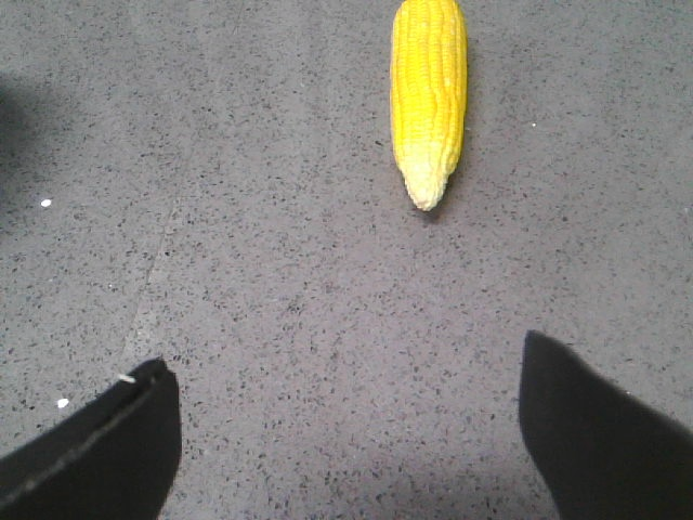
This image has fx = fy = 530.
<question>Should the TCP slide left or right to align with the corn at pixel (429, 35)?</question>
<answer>right</answer>
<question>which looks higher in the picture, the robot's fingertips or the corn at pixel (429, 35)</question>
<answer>the corn at pixel (429, 35)</answer>
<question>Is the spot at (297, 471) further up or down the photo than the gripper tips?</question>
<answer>down</answer>
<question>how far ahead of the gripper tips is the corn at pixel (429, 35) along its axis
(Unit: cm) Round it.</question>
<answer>28</answer>
